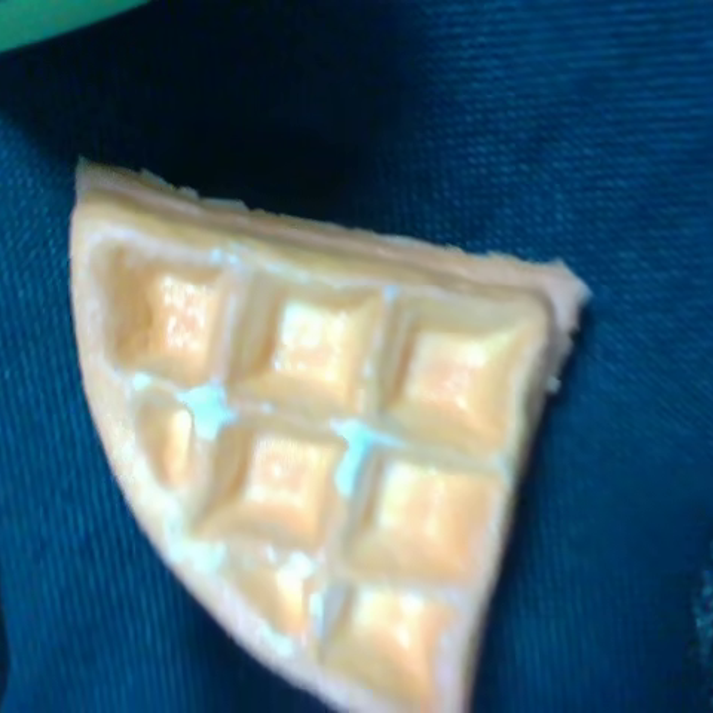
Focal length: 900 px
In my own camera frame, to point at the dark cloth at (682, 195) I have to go up.
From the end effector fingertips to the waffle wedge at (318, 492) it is 24 millimeters.
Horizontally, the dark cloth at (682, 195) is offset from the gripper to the right.
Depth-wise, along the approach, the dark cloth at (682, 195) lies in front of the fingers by 59 millimeters.
